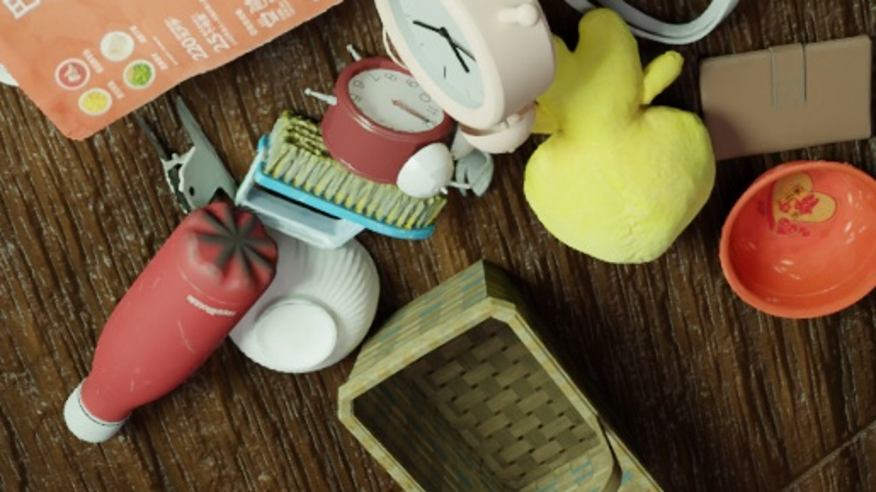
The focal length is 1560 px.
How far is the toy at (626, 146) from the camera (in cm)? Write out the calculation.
Edge pixels: (608, 9), (608, 263)
Physical size across the line of sight ~ 17.3 cm
Size in the image = 263 - 9 = 254 px
Depth = focal length * physical size / size in the image = 1560 * 17.3 / 254 = 106.3 cm
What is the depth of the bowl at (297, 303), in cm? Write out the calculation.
Edge pixels: (234, 326), (371, 325)
Physical size across the line of sight ~ 9.8 cm
Size in the image = sqrt((371 - 234)**2 + (326 - 325)**2) = 137 px
Depth = focal length * physical size / size in the image = 1560 * 9.8 / 137 = 111.6 cm
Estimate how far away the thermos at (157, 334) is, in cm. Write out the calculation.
Edge pixels: (255, 217), (73, 434)
Physical size across the line of sight ~ 20.0 cm
Size in the image = sqrt((255 - 73)**2 + (434 - 217)**2) = 283 px
Depth = focal length * physical size / size in the image = 1560 * 20.0 / 283 = 110.2 cm
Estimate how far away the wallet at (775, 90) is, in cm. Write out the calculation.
Edge pixels: (701, 111), (871, 85)
Physical size across the line of sight ~ 12.2 cm
Size in the image = sqrt((871 - 701)**2 + (111 - 85)**2) = 172 px
Depth = focal length * physical size / size in the image = 1560 * 12.2 / 172 = 110.7 cm
